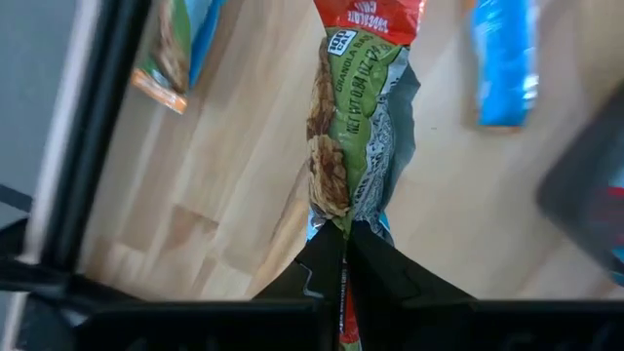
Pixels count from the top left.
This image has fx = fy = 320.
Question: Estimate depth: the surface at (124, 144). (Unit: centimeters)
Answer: 23.2 cm.

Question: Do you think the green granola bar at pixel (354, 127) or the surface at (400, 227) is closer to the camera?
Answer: The green granola bar at pixel (354, 127).

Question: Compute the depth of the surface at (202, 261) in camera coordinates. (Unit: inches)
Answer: 10.3 in.

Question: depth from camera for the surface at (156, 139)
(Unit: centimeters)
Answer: 23.0 cm.

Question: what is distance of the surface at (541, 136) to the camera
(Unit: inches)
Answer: 8.9 in.

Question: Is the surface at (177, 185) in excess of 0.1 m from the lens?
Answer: Yes.

